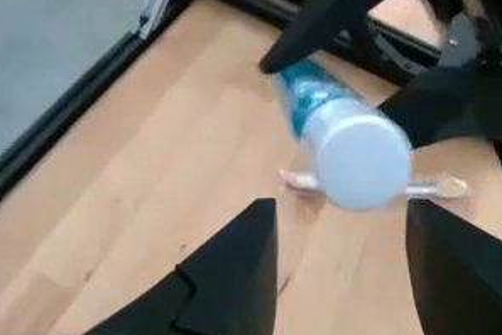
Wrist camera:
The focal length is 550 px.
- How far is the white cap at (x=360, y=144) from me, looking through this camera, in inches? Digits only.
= 4.8
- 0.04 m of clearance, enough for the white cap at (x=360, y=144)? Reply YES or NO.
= YES
